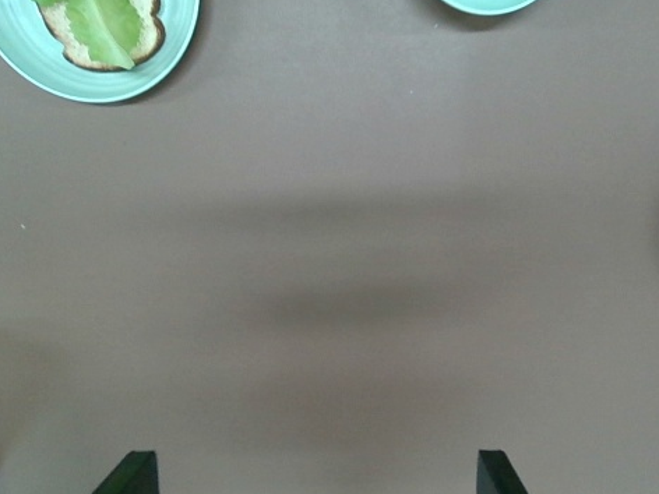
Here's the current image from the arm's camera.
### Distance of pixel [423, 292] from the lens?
The depth is 54.9 centimeters.

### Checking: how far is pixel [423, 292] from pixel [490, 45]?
Estimated: 24.3 centimeters.

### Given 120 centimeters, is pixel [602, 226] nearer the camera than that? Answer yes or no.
Yes.

